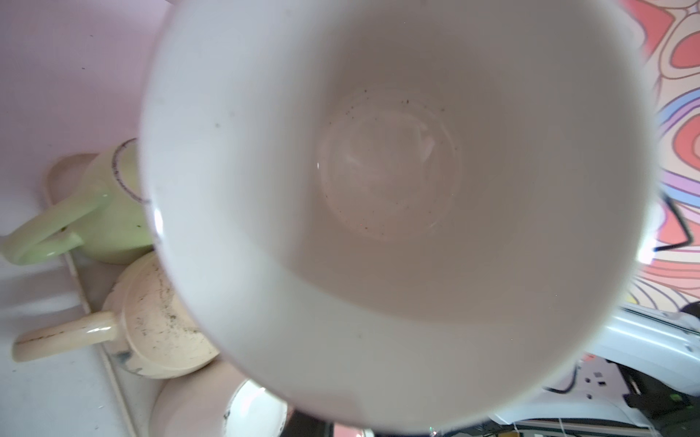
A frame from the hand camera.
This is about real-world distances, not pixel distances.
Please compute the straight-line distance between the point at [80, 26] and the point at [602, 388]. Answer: 73.9 centimetres
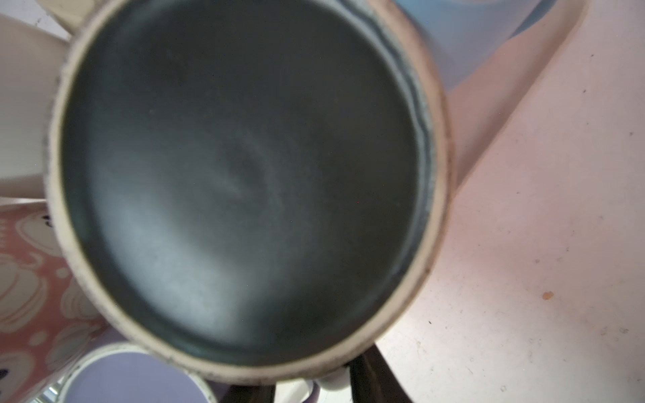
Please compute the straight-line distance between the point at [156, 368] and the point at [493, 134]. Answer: 22.7 centimetres
